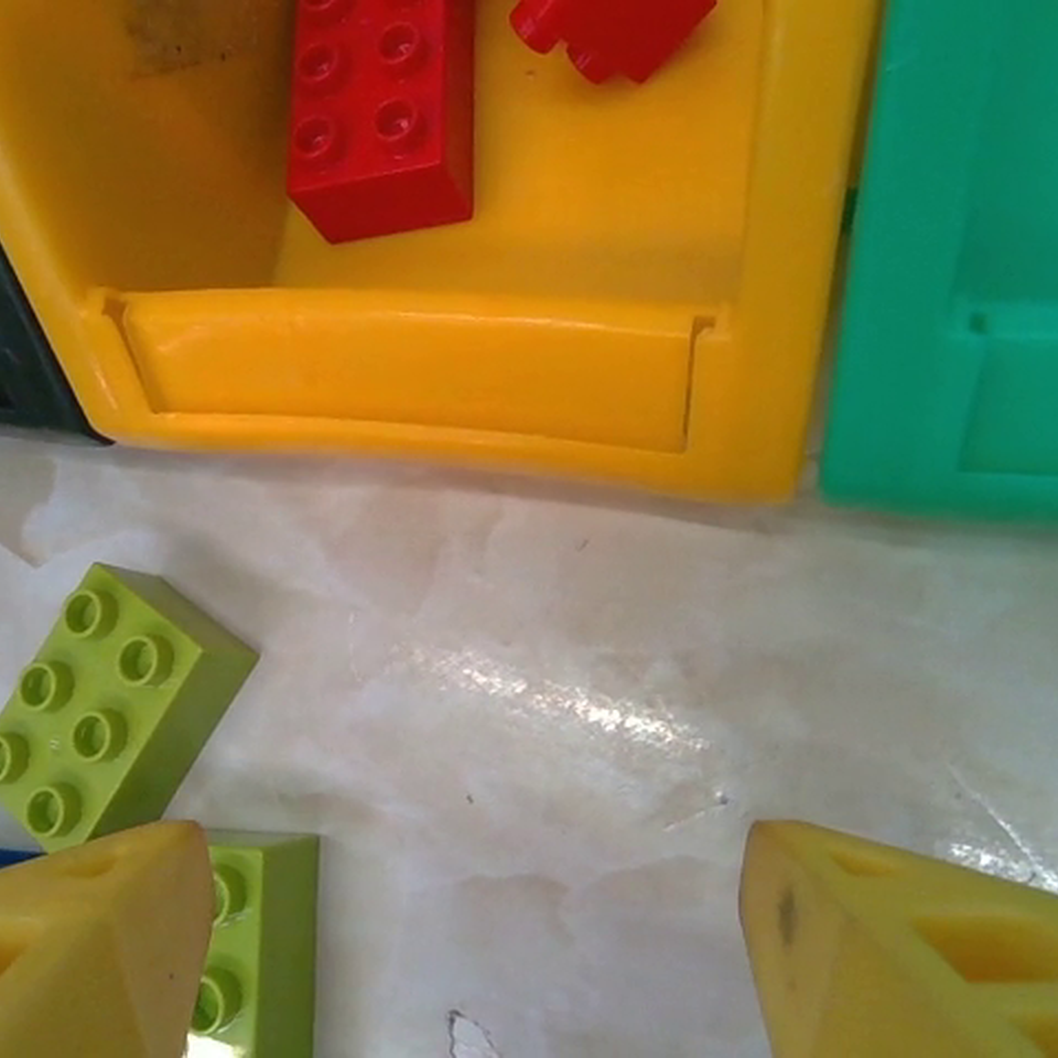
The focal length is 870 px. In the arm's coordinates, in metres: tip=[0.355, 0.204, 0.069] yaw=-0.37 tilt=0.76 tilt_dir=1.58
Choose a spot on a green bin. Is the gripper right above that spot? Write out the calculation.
Green bin: pixel (1026, 265)
Spot straight below the gripper: (590, 826)
Gap right in the picture ≈ 0.077 m
Gap up in the picture ≈ 0.088 m
Picture right, in the arm's axes = (cos(yaw), sin(yaw)) = (cos(-0.37), sin(-0.37)) = (0.932, -0.362)
Picture up, in the arm's axes = (-sin(yaw), cos(yaw)) = (0.362, 0.932)
Move = gap right × picture right + gap up × picture up = 0.077 × (0.932, -0.362) + 0.088 × (0.362, 0.932) = (0.104, 0.054) m
Target = tip + move = (0.355, 0.204) + (0.104, 0.054) = (0.459, 0.258) m
Length of the move = √(0.104² + 0.054²) = 0.117 m
Lined up (within 0.02 m)? 0.117 ≥ 0.02, so no
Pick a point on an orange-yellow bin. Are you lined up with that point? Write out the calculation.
Orange-yellow bin: pixel (426, 362)
Spot straight below the gripper: (590, 826)
Gap right in the picture ≈ -0.012 m
Gap up in the picture ≈ 0.068 m
Picture right, in the arm's axes = (cos(yaw), sin(yaw)) = (cos(-0.37), sin(-0.37)) = (0.932, -0.362)
Picture up, in the arm's axes = (-sin(yaw), cos(yaw)) = (0.362, 0.932)
Move = gap right × picture right + gap up × picture up = -0.012 × (0.932, -0.362) + 0.068 × (0.362, 0.932) = (0.013, 0.068) m
Target = tip + move = (0.355, 0.204) + (0.013, 0.068) = (0.368, 0.272) m
Length of the move = √(0.013² + 0.068²) = 0.069 m
Lined up (within 0.02 m)? 0.069 ≥ 0.02, so no
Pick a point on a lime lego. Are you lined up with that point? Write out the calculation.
Lime lego: pixel (109, 706)
Spot straight below the gripper: (590, 826)
Gap right in the picture ≈ -0.084 m
Gap up in the picture ≈ 0.021 m
Picture right, in the arm's axes = (cos(yaw), sin(yaw)) = (cos(-0.37), sin(-0.37)) = (0.932, -0.362)
Picture up, in the arm's axes = (-sin(yaw), cos(yaw)) = (0.362, 0.932)
Move = gap right × picture right + gap up × picture up = -0.084 × (0.932, -0.362) + 0.021 × (0.362, 0.932) = (-0.071, 0.050) m
Target = tip + move = (0.355, 0.204) + (-0.071, 0.050) = (0.284, 0.254) m
Length of the move = √((-0.071)² + 0.050²) = 0.087 m
Lined up (within 0.02 m)? 0.087 ≥ 0.02, so no
